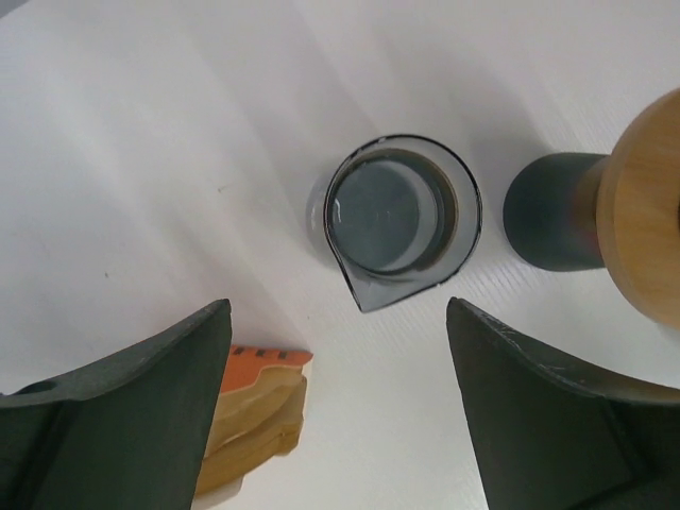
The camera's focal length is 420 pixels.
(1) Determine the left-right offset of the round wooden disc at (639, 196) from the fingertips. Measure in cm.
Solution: Right 13.3 cm
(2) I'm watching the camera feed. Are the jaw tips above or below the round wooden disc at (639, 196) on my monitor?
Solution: Below
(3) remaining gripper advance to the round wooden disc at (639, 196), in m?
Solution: Around 0.055 m
